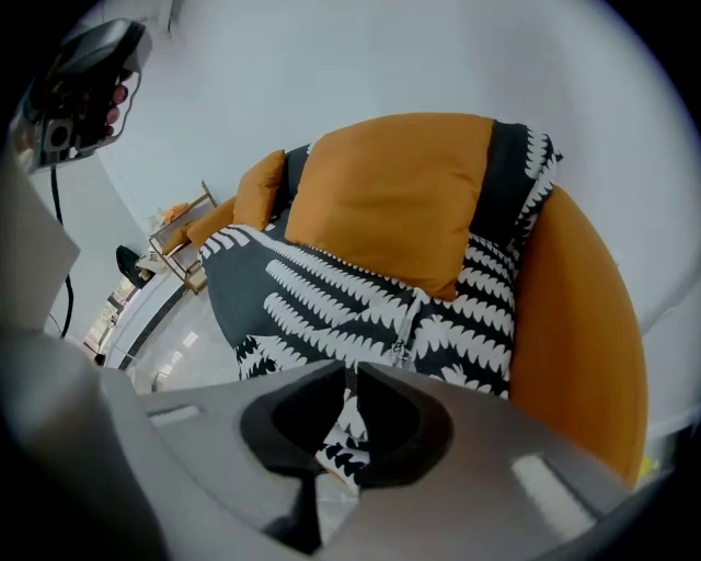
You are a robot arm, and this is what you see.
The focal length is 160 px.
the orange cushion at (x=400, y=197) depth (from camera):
28.0 centimetres
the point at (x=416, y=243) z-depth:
27.3 centimetres
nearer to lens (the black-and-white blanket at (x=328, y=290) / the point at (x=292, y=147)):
the black-and-white blanket at (x=328, y=290)
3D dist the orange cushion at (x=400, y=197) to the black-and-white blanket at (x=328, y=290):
22.8 centimetres
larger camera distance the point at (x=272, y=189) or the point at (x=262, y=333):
the point at (x=272, y=189)
